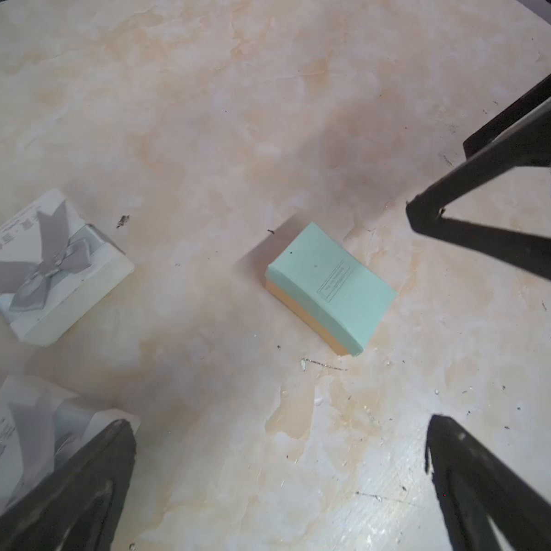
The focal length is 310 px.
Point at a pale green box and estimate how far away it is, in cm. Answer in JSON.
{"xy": [324, 283], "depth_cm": 20.7}
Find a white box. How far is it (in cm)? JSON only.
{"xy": [12, 244], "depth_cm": 20.1}
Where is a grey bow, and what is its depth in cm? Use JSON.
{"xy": [21, 278], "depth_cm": 19.3}
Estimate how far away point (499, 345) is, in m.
0.25
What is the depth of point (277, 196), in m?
0.28
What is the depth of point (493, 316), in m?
0.26
